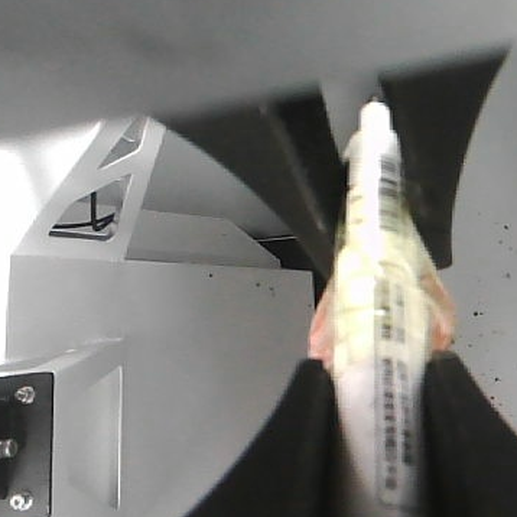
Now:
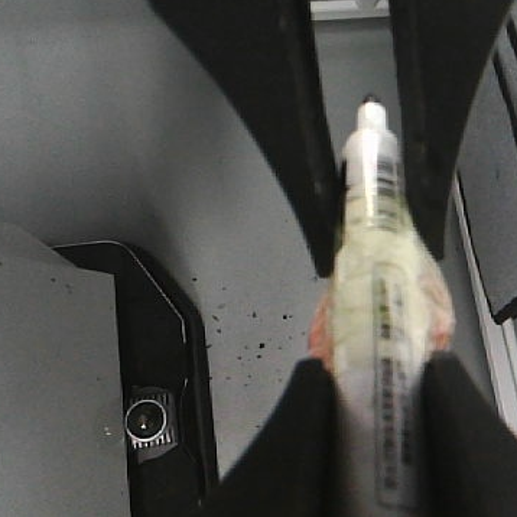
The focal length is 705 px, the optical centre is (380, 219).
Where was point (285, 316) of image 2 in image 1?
[476, 314]
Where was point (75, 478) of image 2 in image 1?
hidden
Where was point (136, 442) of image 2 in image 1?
hidden
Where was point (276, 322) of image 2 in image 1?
[467, 320]
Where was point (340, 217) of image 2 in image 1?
moved
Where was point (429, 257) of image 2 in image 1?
moved
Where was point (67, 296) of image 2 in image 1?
[270, 300]
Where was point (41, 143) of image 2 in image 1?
hidden
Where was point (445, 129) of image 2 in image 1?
moved
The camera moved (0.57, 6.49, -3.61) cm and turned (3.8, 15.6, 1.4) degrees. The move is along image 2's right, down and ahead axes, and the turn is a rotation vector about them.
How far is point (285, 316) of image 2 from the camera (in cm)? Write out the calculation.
Same point in image 1: (476, 314)
Lens distortion: small
Without the rotation = (476, 314) rotated by (-3.8, -15.6, -1.4) degrees = (286, 362)
Parallax in y = 362 - 316 = 46 px
Pixels from centre = 362 - 219 = 143 px
Depth = (focal length · move down - pixels from centre · move ahead) / parallax = (705 · 6.49 - 143 · (-3.61)) / 46 = (4575.45 - (-516.23)) / 46 = 5091.68 / 46 = 110.7 cm
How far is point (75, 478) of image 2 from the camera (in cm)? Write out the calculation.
Same point in image 1: hidden, so can't triangulate
Depth by eye ≈ 69.3 cm
